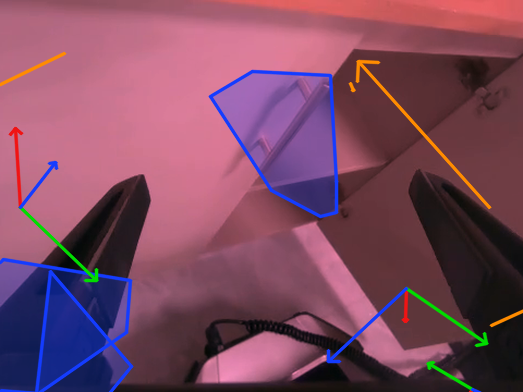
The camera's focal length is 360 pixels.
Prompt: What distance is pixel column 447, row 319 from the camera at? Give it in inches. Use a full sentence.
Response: The range from the camera to pixel column 447, row 319 is 30.5 in.

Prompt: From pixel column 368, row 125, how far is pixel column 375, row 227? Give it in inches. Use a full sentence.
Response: Measured point to point, pixel column 368, row 125 and pixel column 375, row 227 are 9.4 in apart.

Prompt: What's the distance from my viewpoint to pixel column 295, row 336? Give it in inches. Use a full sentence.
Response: In this image, the depth of pixel column 295, row 336 is roughly 27.0 in.

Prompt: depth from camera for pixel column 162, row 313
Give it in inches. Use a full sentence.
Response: In this image, the depth of pixel column 162, row 313 is roughly 32.1 in.

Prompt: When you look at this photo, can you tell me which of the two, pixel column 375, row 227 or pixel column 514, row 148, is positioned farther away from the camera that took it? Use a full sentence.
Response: Between pixel column 375, row 227 and pixel column 514, row 148, the greater distance from the camera belongs to pixel column 375, row 227.

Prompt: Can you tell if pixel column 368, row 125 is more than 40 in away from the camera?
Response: No

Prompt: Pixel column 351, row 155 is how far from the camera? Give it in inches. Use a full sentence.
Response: Relative to the camera, pixel column 351, row 155 sits at a depth of 28.5 in.

